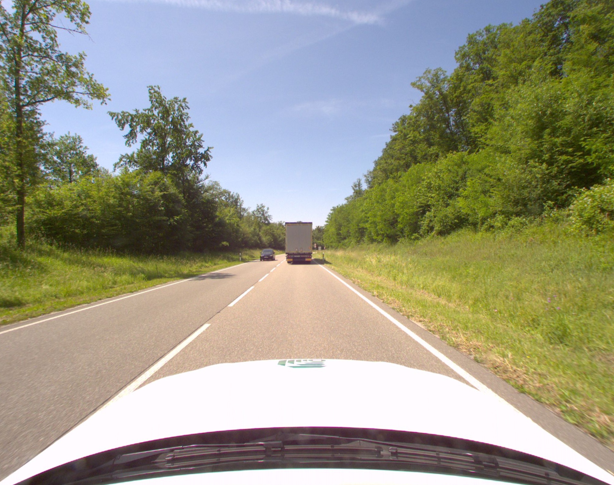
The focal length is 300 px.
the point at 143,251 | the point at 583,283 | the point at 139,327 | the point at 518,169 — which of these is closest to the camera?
the point at 139,327

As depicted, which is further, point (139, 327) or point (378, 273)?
point (378, 273)

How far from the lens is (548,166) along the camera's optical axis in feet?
46.7

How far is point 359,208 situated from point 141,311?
42.7 metres

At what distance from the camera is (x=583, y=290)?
6.89 m

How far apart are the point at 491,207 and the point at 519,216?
160 centimetres

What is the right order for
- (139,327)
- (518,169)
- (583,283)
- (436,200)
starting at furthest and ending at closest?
(436,200), (518,169), (583,283), (139,327)

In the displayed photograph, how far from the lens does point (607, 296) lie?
6.07 meters

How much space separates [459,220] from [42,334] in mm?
20564

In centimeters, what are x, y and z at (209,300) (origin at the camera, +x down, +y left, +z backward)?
(172, 293, -873)

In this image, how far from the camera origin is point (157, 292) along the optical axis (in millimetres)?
10529

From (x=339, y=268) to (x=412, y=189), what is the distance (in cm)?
912

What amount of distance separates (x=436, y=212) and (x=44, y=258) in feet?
78.4

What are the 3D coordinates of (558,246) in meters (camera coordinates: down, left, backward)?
(0.14, -8.17, -9.91)

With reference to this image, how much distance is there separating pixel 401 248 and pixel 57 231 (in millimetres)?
23663

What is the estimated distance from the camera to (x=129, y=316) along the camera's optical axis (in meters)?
6.73

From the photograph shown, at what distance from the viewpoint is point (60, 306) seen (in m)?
7.85

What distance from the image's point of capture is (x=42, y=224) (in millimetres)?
17799

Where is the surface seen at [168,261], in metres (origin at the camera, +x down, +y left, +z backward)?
(1.45, 10.45, -21.92)

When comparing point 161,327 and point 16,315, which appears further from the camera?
point 16,315

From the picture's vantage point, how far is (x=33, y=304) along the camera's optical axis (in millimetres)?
8523

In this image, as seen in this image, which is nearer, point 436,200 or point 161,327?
point 161,327

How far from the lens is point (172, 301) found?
339 inches
